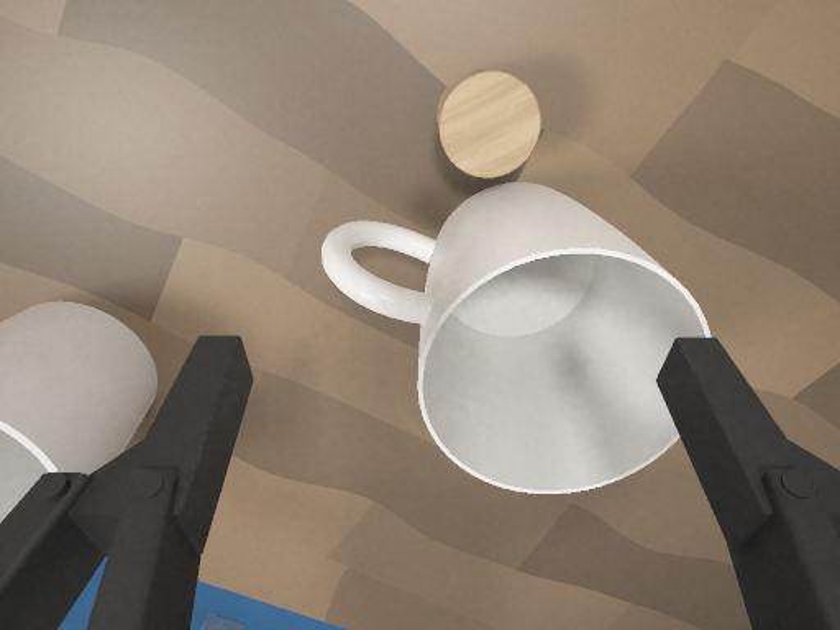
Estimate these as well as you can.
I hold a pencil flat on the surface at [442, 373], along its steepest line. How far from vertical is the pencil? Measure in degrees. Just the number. 2
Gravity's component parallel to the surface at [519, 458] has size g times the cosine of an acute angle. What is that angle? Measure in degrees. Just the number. 1
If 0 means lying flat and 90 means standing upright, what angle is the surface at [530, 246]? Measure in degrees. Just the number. 90
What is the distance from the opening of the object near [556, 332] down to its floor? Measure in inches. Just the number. 3.8
